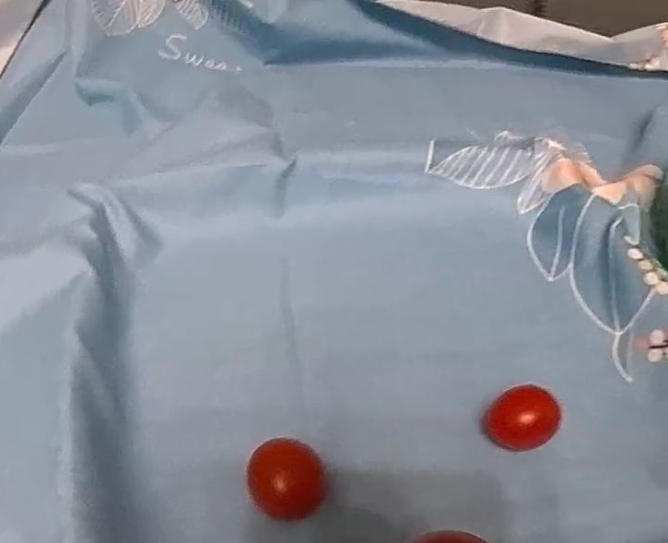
- Report the depth value at point [358, 306].
- 274 millimeters
- What's the depth of point [521, 197] in this frame?
- 350 millimeters
- How far does point [605, 116] lie from the point of view of this shot?
- 506 millimeters
- How far into the scene is point [395, 179], counting from the camera?
- 336 millimeters
- Give me the range from the camera to point [147, 67].
- 496 millimeters
- Which lies at a shorter distance from the camera: point [212, 83] or point [575, 512]?
- point [575, 512]
